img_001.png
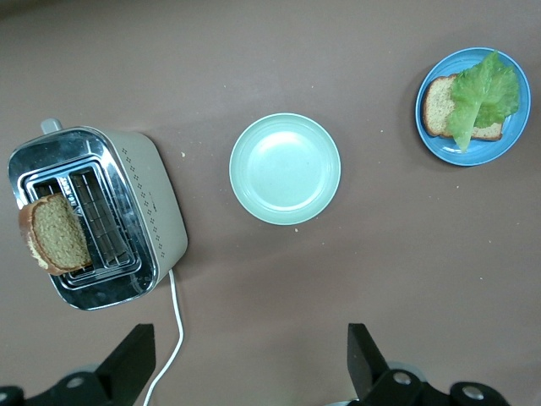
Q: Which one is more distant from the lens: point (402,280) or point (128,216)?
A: Point (402,280)
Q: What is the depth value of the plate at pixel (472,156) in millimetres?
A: Approx. 587 mm
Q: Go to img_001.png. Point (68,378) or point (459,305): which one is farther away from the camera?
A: Point (459,305)
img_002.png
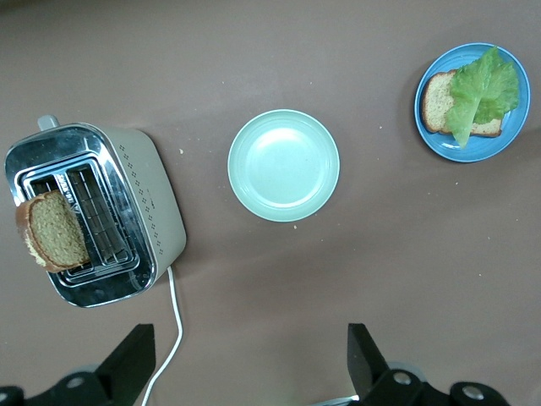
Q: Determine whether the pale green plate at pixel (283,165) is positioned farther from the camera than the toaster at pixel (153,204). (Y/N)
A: Y
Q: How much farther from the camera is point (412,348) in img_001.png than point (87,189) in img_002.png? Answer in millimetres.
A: 215 mm
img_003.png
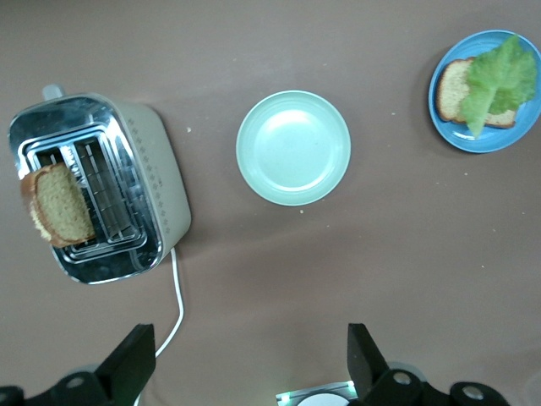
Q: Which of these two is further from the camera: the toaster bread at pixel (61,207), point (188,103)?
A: Point (188,103)
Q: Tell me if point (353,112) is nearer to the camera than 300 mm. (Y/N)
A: N
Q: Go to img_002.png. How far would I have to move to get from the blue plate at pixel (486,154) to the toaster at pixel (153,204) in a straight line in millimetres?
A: Approx. 576 mm
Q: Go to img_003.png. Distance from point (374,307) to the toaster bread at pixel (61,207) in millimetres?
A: Approx. 575 mm
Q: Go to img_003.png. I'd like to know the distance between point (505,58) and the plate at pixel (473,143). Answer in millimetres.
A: Approx. 138 mm
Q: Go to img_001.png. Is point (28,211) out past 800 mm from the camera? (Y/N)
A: N
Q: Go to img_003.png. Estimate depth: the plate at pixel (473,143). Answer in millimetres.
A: Approx. 580 mm
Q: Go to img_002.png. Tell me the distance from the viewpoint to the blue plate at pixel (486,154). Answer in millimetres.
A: Approx. 580 mm
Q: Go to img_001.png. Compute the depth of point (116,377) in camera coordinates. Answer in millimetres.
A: Approx. 115 mm
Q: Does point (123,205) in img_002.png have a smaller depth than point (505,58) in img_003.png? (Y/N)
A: Y
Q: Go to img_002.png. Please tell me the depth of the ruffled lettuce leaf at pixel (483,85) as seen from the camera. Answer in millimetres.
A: Approx. 531 mm
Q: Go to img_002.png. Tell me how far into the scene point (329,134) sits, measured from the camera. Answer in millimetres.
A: Approx. 567 mm
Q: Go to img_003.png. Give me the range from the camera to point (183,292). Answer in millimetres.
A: Approx. 656 mm
